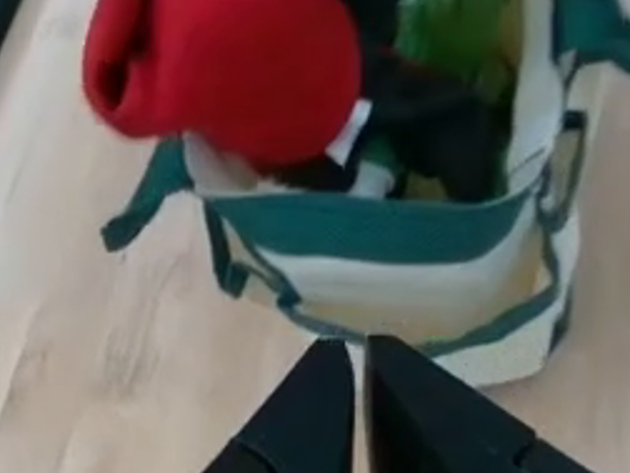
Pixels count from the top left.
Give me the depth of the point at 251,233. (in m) 0.240 meters
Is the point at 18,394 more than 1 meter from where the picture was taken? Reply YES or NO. NO
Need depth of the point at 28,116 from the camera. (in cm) 51.5 centimeters
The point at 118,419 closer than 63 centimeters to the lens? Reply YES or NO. YES
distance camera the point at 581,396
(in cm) 32.0 centimeters
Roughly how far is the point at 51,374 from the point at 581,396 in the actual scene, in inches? 10.0 inches
